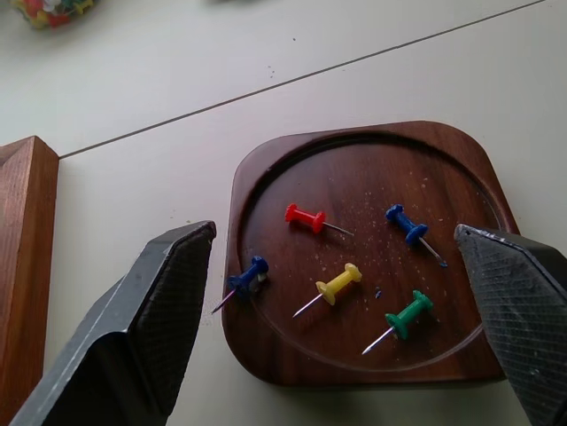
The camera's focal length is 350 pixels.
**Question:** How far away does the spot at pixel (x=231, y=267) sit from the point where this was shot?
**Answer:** 13.7 cm.

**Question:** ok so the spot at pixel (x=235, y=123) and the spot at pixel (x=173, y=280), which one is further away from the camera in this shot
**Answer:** The spot at pixel (x=235, y=123).

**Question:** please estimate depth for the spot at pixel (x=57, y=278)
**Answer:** 15.4 cm.

